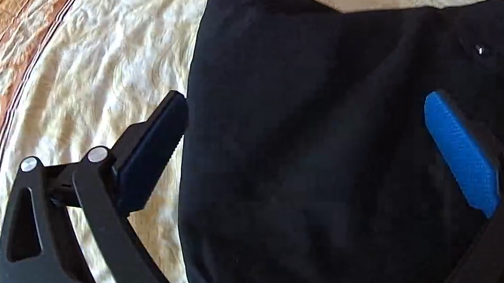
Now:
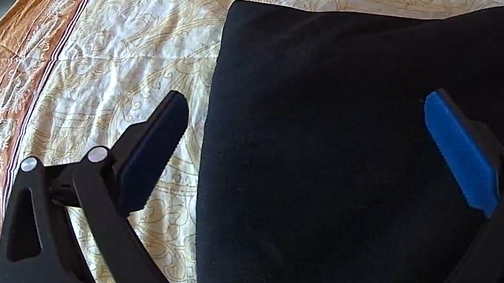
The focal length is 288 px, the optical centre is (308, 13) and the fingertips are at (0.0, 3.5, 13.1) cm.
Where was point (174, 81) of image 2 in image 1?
[174, 37]
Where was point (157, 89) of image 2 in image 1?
[159, 43]
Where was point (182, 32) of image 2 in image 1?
[181, 2]
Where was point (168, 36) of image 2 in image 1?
[168, 4]
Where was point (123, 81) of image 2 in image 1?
[128, 36]
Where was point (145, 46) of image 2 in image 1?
[148, 11]
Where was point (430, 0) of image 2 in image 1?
out of view
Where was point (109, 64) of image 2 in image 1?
[115, 23]
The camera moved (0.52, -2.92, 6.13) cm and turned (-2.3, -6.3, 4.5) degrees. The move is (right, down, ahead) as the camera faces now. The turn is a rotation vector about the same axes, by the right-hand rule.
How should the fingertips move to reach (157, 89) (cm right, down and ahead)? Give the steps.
In image 1: (159, 43)
Lens distortion: too large to triangulate
Estimated depth ~ 18.0 cm
Right of the camera ~ -10.8 cm
Down from the camera ~ 5.4 cm
Offset = (right, down, depth) - fingertips = (-10.8, 5.4, 18.0) - (0.0, 3.5, 13.1) = (-10.8, 1.9, 4.9) cm
Would the fingertips close on that exact spot? no
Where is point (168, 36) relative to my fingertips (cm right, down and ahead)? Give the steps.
In image 1: (168, 4)
Lens distortion: noticeable, but triangulation still works here
With the camera's turn undone = (168, 4) rotated by (2.3, 6.3, -4.5) degrees = (204, 2)
Parallax in x = 204 - 168 = 36 px
Pixels from centre = 204 - 308 = -104 px
Depth = (focal length * move right - pixels from centre * move ahead) / parallax = (288 * 0.52 - (-104) * 6.13) / 36 = (149.76 - (-637.52)) / 36 = 787.28 / 36 = 21.9 cm
Right of the camera ~ -11.6 cm
Down from the camera ~ 1.9 cm
Offset = (right, down, depth) - fingertips = (-11.6, 1.9, 21.9) - (0.0, 3.5, 13.1) = (-11.6, -1.6, 8.8) cm
Would the fingertips close on that exact spot? no
